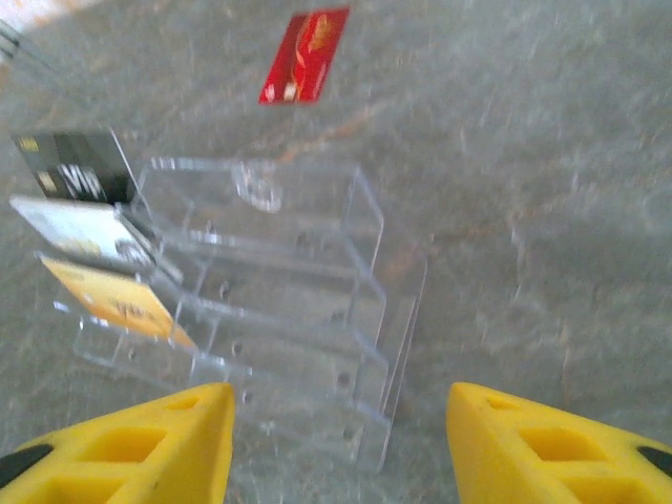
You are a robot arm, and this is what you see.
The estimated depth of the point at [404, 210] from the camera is 22.7 centimetres.
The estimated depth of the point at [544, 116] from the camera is 21.2 centimetres.
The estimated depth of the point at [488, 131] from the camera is 22.2 centimetres.
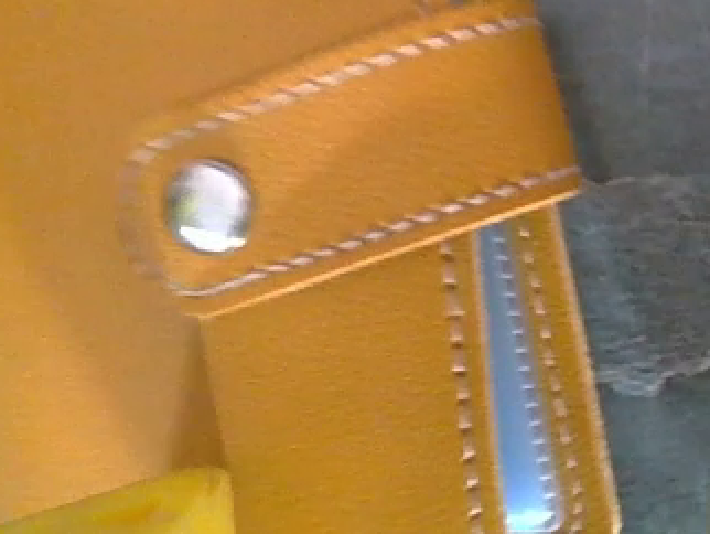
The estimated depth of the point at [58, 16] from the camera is 10.1 centimetres.
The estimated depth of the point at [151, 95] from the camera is 9.7 centimetres.
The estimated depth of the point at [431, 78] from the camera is 8.4 centimetres.
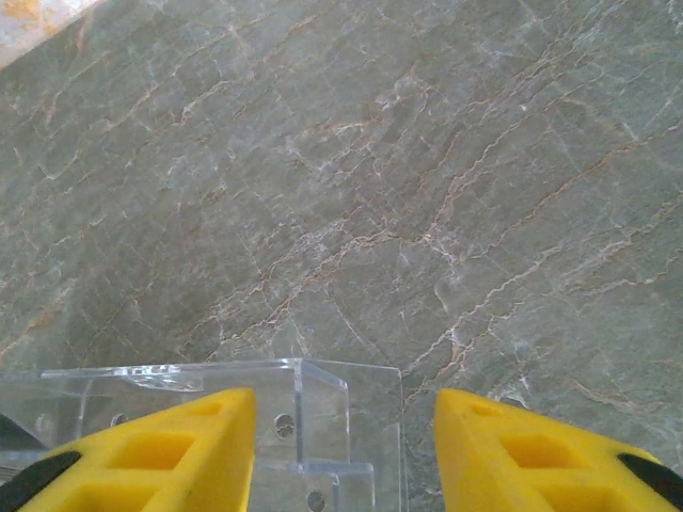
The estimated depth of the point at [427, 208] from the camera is 19.4 centimetres.
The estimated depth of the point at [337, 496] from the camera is 17.2 centimetres.
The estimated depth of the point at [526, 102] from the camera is 19.2 centimetres.
